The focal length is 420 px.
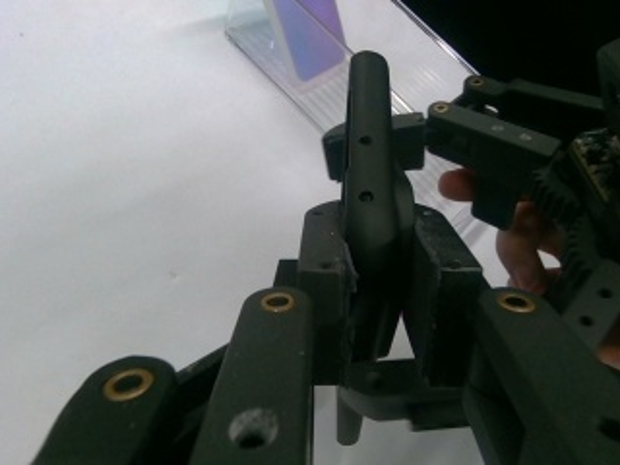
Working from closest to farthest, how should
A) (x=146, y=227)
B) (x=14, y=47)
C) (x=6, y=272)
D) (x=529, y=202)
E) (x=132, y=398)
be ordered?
(x=132, y=398)
(x=529, y=202)
(x=6, y=272)
(x=146, y=227)
(x=14, y=47)

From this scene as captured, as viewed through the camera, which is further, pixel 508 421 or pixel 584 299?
pixel 584 299

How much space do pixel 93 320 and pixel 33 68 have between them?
177mm

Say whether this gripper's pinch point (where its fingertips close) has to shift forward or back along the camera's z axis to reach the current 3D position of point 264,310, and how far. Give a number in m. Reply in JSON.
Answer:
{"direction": "back", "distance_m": 0.042}

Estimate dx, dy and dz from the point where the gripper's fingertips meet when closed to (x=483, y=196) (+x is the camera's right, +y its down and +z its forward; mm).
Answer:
(60, -17, 67)

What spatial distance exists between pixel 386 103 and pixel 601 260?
0.078m

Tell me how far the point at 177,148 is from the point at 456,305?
25.0 centimetres

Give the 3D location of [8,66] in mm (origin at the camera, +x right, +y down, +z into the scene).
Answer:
(-191, -105, 274)

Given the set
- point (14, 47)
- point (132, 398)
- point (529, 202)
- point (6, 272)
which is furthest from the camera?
point (14, 47)

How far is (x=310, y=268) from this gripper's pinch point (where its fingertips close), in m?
0.038

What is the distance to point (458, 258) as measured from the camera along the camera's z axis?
7.8cm

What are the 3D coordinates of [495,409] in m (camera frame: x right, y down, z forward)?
(0.030, 0.029, 0.067)

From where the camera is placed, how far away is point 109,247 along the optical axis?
24.0cm

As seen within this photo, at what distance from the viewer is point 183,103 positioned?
0.306 m

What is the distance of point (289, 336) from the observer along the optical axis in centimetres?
6.3

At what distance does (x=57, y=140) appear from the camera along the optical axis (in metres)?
0.261

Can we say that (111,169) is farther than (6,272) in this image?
Yes

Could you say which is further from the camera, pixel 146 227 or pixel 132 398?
pixel 146 227

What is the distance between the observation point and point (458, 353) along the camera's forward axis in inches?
3.13

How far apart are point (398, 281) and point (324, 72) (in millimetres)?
306

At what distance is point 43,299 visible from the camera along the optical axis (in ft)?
0.709

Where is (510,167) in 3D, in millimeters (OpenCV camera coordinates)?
(75, -24, 154)

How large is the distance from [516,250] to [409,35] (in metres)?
0.352

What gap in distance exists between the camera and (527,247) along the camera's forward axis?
0.575ft

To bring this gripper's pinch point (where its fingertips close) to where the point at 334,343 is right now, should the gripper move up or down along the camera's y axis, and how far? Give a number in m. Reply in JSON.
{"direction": "down", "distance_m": 0.018}

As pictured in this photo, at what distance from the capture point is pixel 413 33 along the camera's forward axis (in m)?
0.455

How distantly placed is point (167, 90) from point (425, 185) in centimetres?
21.1
